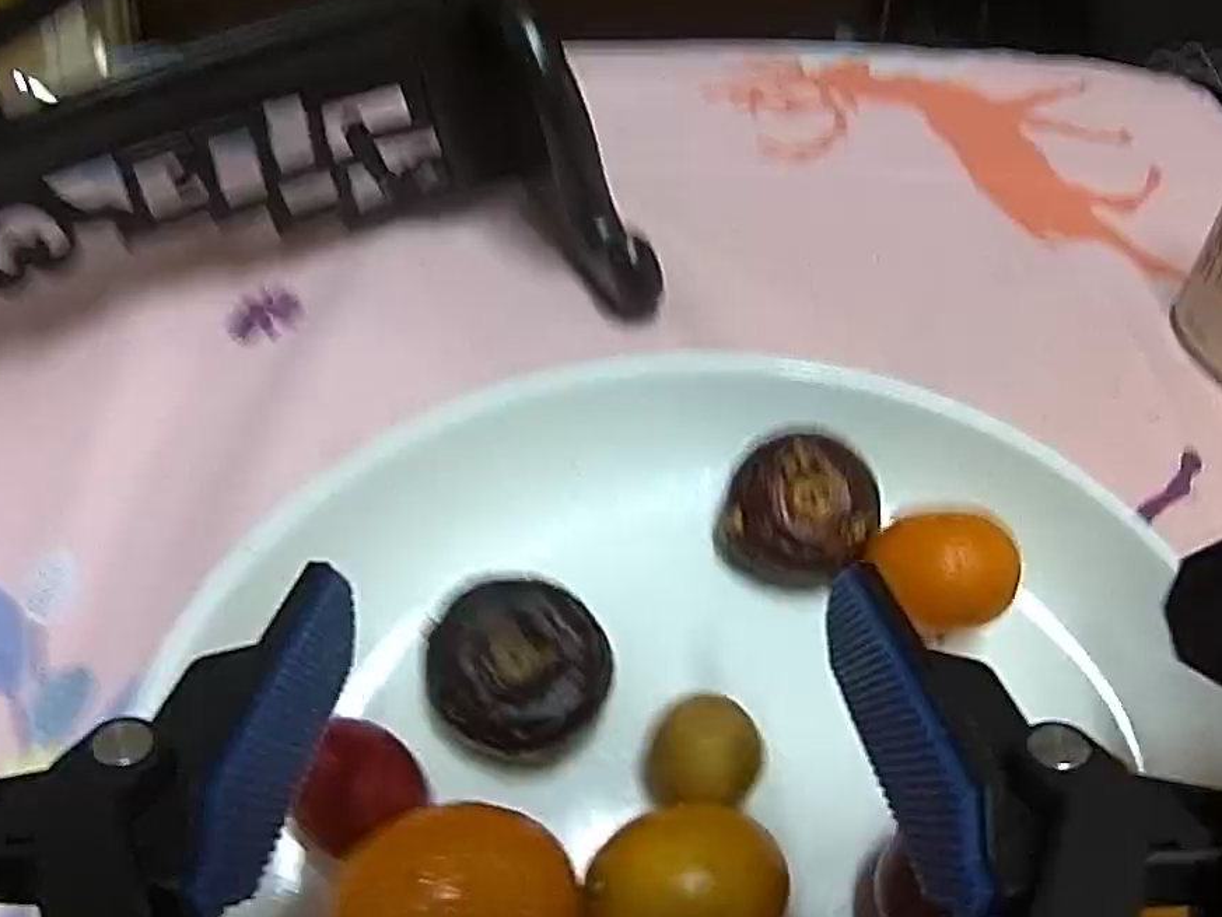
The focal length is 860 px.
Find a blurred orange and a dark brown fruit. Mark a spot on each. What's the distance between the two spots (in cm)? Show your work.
Blurred orange: at (948, 570), depth: about 17.6 cm
Dark brown fruit: at (798, 507), depth: about 19.9 cm
Offset across the image: about 3.2 cm
Depth offset = 19.9 - 17.6 = 2.3 cm
Distance = sqrt(offset across the image^2 + depth offset^2) = sqrt(3.2^2 + 2.3^2) = 3.9 cm
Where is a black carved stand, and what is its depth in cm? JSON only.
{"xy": [98, 207], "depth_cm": 24.6}
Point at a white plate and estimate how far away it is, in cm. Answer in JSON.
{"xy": [588, 416], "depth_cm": 21.6}
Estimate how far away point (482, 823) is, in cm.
12.6
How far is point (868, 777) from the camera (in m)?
0.170
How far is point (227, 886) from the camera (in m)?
0.066
